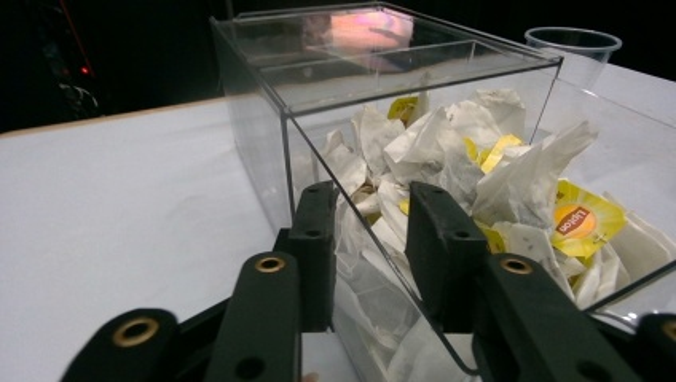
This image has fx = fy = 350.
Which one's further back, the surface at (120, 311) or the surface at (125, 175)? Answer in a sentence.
The surface at (125, 175) sits farther back.
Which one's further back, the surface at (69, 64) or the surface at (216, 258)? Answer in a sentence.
The surface at (69, 64) sits farther back.
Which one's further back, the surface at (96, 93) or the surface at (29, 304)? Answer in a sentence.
The surface at (96, 93) sits farther back.
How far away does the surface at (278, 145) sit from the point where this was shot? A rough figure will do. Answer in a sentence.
I'd say 137 mm.
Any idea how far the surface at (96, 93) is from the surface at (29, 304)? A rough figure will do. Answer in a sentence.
The distance is about 1766 mm.
